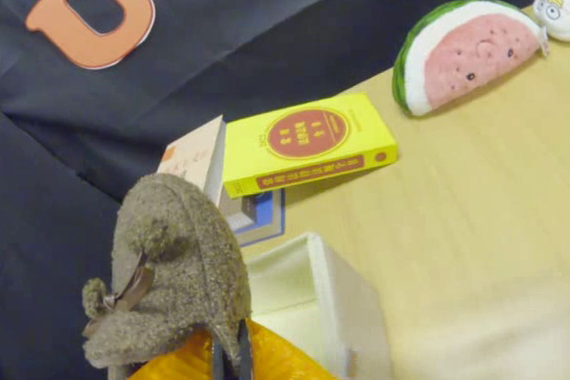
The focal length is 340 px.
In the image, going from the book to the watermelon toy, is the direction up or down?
Up.

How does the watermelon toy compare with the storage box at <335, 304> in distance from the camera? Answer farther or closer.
Farther.

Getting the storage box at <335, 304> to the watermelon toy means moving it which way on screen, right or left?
Right.

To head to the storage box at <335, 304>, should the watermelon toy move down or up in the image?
Down.

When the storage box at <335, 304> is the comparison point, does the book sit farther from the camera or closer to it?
Farther.

